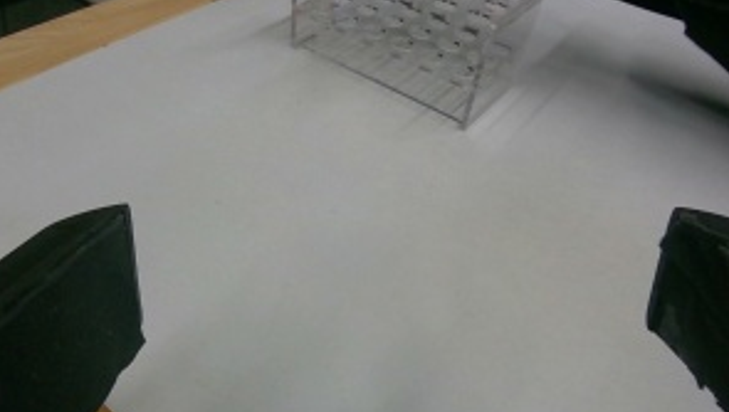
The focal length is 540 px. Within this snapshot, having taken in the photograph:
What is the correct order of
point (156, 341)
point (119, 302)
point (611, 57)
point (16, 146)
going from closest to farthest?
point (119, 302), point (156, 341), point (16, 146), point (611, 57)

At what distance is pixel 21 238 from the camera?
0.253m

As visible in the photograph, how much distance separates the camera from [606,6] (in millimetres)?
537

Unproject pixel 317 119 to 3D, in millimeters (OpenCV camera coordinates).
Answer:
(-31, -57, 352)

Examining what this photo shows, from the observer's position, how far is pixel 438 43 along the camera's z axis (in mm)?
341

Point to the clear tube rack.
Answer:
[413,16]

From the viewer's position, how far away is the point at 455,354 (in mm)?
241

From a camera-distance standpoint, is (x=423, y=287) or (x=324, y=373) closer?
(x=324, y=373)

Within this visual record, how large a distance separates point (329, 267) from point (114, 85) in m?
0.205

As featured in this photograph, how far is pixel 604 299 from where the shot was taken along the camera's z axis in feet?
0.903

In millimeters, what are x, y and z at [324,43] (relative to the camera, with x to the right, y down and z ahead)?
(-30, -124, 405)

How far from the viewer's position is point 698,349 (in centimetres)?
7.9

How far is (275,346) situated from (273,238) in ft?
0.207

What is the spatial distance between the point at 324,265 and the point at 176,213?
8.4cm

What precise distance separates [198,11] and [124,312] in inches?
16.17

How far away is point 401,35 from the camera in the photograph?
1.176 ft

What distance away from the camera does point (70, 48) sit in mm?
411

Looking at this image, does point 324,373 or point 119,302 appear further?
point 324,373
